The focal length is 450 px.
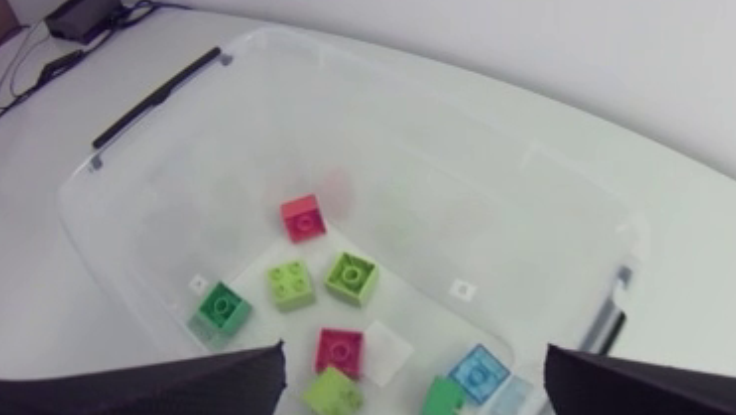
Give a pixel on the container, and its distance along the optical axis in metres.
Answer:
(397,86), 0.251 metres

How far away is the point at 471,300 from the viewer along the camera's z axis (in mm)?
321

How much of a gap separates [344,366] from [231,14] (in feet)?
2.08

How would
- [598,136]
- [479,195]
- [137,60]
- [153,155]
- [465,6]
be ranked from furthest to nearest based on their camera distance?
[137,60] → [465,6] → [598,136] → [153,155] → [479,195]

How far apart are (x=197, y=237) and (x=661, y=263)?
1.300ft

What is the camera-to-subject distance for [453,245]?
29.5 cm

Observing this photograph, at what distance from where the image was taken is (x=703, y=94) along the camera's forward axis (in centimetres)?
36.4

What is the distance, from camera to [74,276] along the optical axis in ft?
1.36

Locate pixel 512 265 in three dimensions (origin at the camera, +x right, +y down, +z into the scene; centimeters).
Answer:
(8.7, 3.4, 26.2)

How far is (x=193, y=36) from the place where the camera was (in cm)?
67.6

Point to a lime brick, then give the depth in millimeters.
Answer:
(332, 394), 278 millimeters

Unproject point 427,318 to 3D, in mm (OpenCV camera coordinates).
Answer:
(46, 87, 343)

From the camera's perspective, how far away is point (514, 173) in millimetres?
221

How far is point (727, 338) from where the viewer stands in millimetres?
286

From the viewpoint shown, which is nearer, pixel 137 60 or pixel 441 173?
pixel 441 173

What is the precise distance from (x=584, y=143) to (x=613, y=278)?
303 millimetres

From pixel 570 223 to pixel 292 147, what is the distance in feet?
0.77

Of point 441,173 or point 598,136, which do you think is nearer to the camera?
point 441,173

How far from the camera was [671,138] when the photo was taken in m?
0.42
